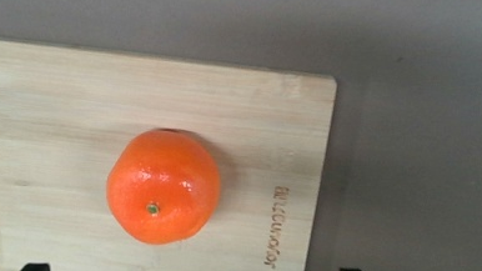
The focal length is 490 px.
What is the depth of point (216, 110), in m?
0.344
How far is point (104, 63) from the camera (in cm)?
33.9
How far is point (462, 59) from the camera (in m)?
0.338
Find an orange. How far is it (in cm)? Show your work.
Pixel: (164, 181)
Edges: (132, 235), (195, 140)
Size in pixels = √((195 − 132)² + (235 − 140)²) = 114 px
Real size ≈ 7.4 cm
Depth = focal length × real size ÷ size in pixels = 490 × 7.4 ÷ 114 = 31.8 cm
